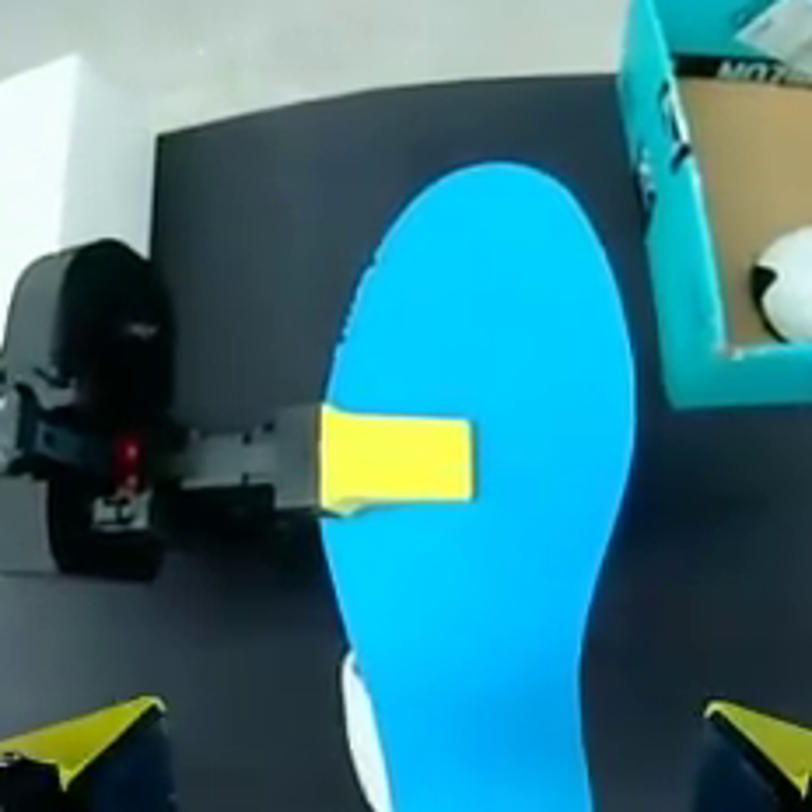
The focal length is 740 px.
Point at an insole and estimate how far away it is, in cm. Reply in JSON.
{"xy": [484, 320], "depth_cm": 20.6}
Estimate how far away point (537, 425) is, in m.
0.200
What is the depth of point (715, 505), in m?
0.511
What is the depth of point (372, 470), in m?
0.190
